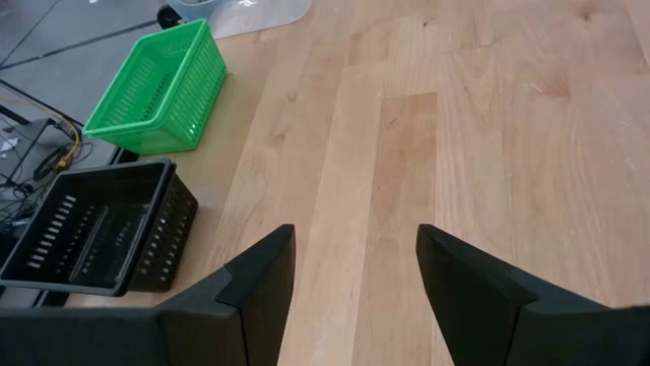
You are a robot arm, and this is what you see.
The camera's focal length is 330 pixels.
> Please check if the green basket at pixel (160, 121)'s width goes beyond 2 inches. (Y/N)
Y
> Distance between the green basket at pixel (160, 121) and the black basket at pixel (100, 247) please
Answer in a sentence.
It comes to 6 inches.
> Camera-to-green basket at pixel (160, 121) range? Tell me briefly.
12 inches.
